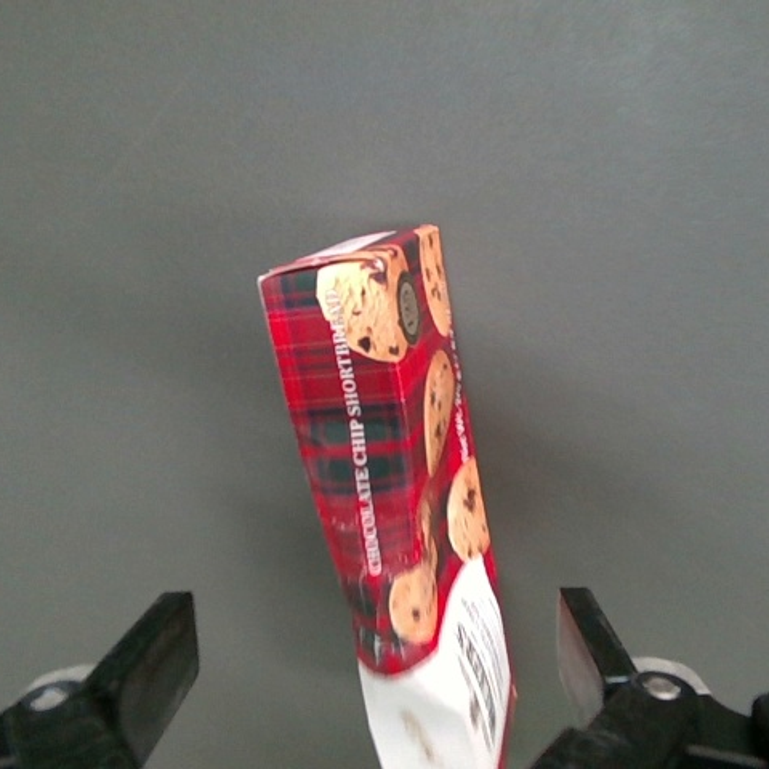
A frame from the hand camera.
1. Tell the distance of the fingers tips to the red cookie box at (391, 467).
About 4.6 centimetres from the red cookie box at (391, 467).
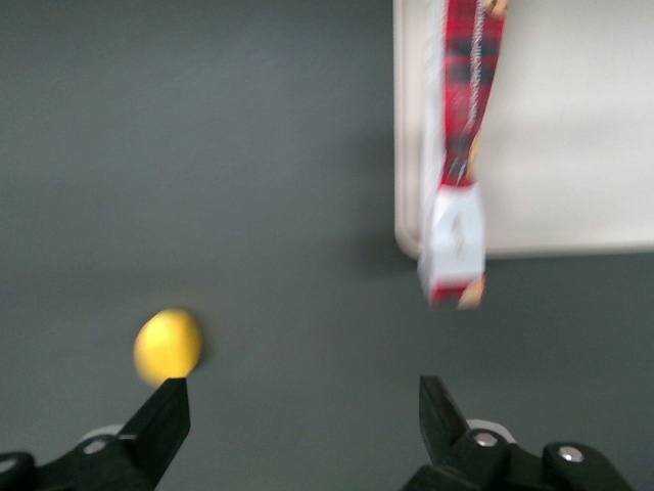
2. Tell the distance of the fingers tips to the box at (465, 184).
About 19.6 centimetres from the box at (465, 184).
